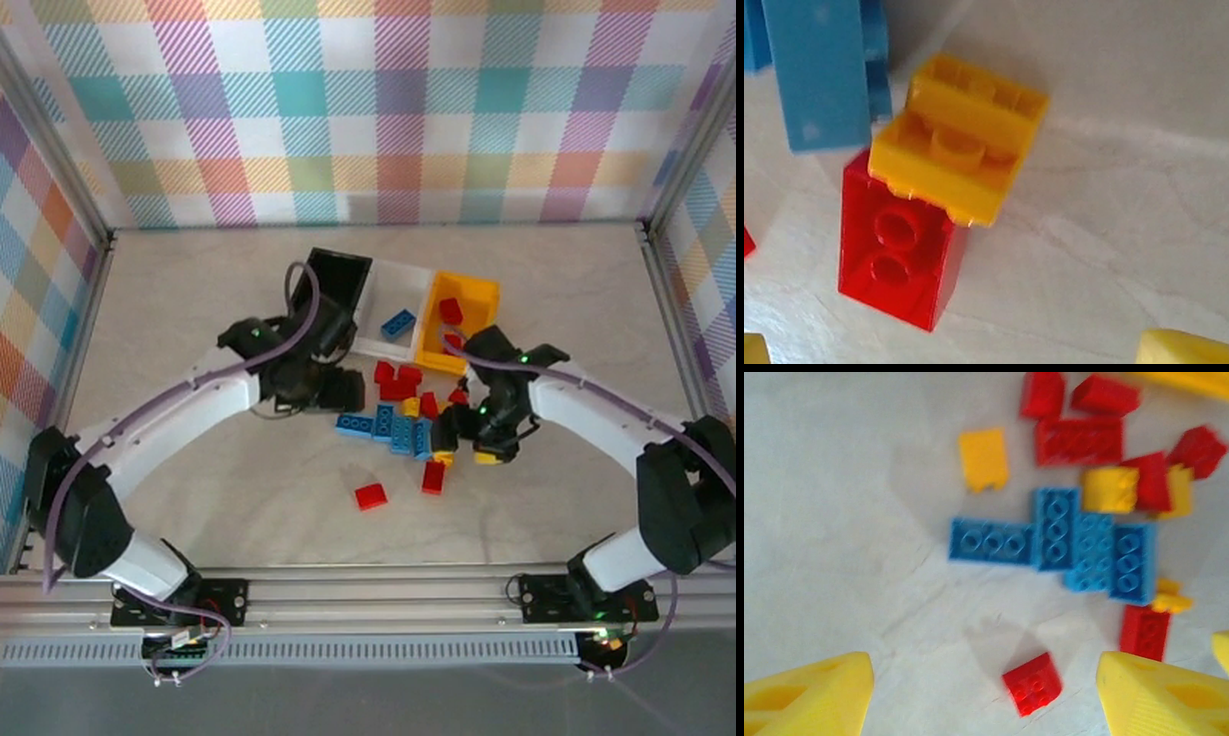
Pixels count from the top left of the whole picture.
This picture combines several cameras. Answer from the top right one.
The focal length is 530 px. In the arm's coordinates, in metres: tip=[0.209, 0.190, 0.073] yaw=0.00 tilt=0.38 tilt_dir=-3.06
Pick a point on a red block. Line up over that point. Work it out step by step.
Red block: pixel (896, 254)
Spot straight below the gripper: (1034, 187)
Error right in the image ~ -0.032 m
Error up in the image ~ -0.016 m
Image right, in the arm's axes = (cos(yaw), sin(yaw)) = (cos(0.00), sin(0.00)) = (1.000, 0.000)
Image up, in the arm's axes = (-sin(yaw), cos(yaw)) = (0.000, 1.000)
Move = error right * image right + error up * image up = -0.032 * (1.000, 0.000) + (-0.016) * (0.000, 1.000) = (-0.032, -0.016) m
New position = tip + move = (0.209, 0.190) + (-0.032, -0.016) = (0.177, 0.174) m
Distance to move = sqrt((-0.032)**2 + (-0.016)**2) = 0.036 m
Lined up already (within 0.02 m)? 0.036 >= 0.02, so no
